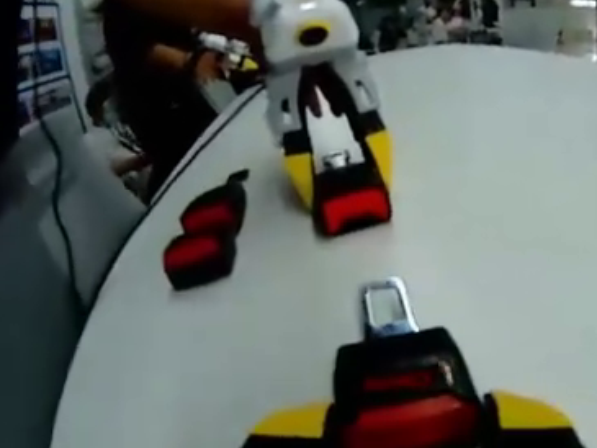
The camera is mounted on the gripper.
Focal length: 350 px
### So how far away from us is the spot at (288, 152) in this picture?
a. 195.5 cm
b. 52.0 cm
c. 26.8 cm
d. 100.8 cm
c

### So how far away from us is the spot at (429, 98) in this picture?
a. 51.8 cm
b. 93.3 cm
a

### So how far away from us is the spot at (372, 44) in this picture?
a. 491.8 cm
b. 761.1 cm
a

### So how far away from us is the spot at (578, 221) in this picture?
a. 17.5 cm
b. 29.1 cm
a

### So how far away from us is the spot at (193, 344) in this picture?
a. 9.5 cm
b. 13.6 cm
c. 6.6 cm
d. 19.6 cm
d

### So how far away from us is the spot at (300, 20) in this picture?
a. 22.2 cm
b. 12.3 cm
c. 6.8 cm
a

